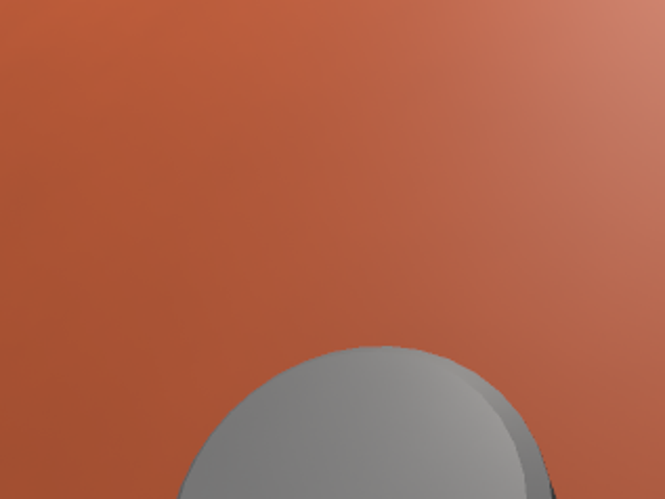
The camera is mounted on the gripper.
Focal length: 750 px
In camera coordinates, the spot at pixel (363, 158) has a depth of 0.27m.
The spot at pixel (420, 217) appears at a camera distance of 0.24m.
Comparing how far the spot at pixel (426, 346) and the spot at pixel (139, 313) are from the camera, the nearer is the spot at pixel (426, 346).
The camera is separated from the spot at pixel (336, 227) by 0.25m.
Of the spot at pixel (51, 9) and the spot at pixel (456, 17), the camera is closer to the spot at pixel (456, 17).
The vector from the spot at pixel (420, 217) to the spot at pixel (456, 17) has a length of 0.10m.
